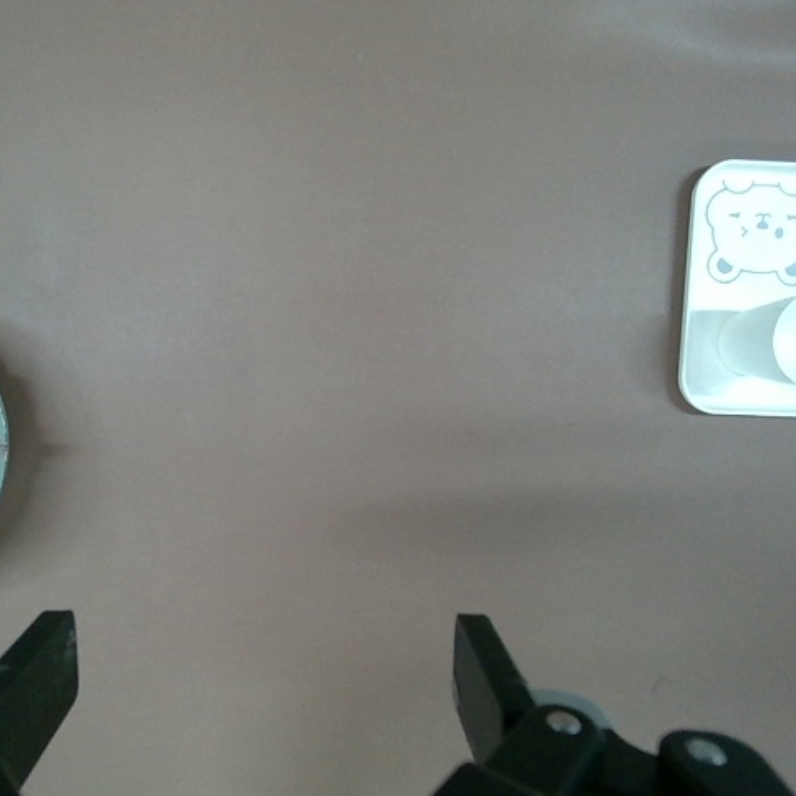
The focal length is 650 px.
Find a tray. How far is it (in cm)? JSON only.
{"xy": [694, 299], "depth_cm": 56.7}
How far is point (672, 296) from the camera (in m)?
0.57
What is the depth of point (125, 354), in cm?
56.7
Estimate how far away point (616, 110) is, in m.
0.56
